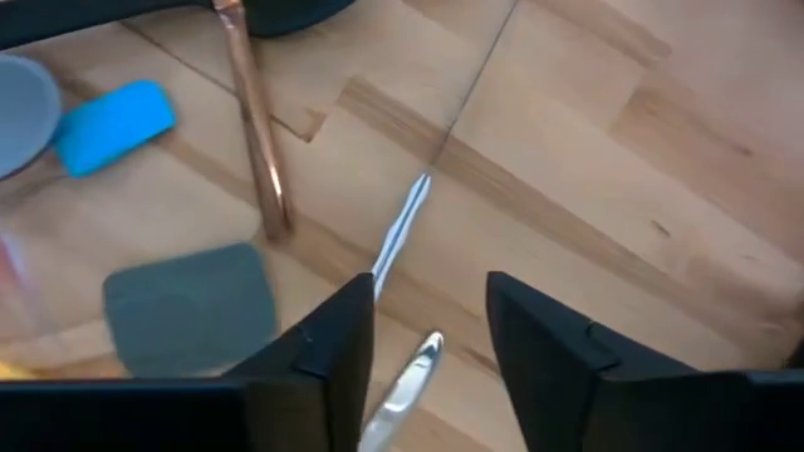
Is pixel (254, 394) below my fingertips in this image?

Yes.

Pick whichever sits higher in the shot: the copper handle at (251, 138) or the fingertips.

In the shot, the copper handle at (251, 138) appears higher than the fingertips.

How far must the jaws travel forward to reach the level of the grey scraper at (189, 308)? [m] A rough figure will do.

Still 0.08 meters.

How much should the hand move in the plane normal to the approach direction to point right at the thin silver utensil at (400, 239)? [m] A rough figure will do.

The sideways and vertical offset from the gripper's axis to the thin silver utensil at (400, 239) is 0.01 meters to the left and 0.03 meters down.

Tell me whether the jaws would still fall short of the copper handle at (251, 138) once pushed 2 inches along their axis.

yes

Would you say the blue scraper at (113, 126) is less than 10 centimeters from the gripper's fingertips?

no

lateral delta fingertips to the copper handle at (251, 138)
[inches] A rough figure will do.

For the copper handle at (251, 138): 3 inches to the left.

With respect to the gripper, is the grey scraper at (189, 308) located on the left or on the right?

Should be left.

